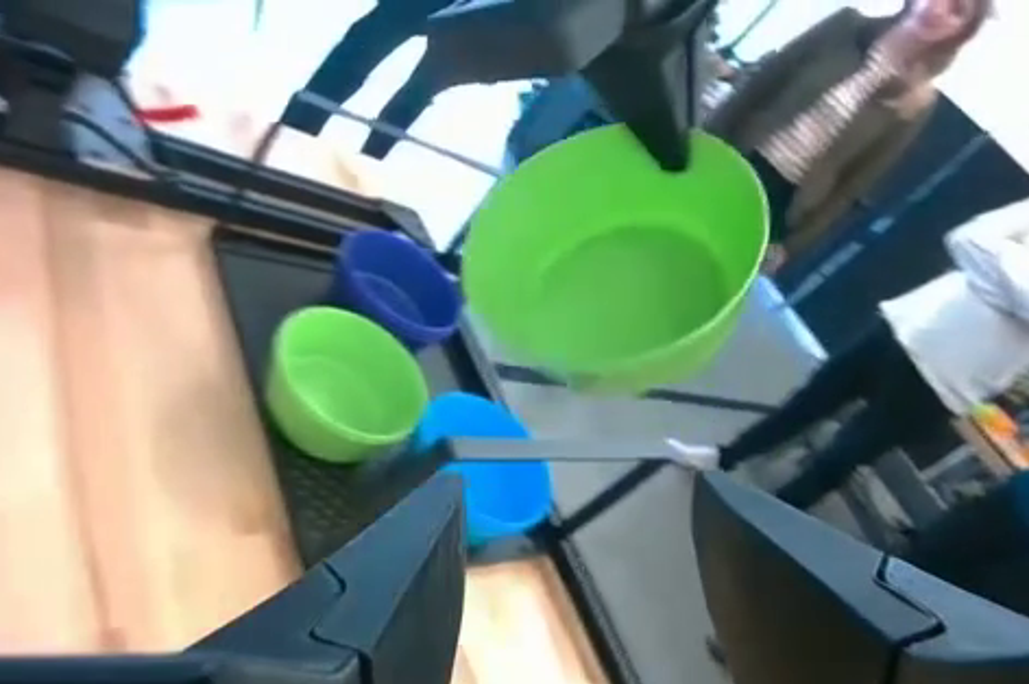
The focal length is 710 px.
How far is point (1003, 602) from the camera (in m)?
1.673
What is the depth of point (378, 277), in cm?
65.6
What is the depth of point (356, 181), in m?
0.790
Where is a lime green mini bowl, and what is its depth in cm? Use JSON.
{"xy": [345, 380], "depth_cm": 56.2}
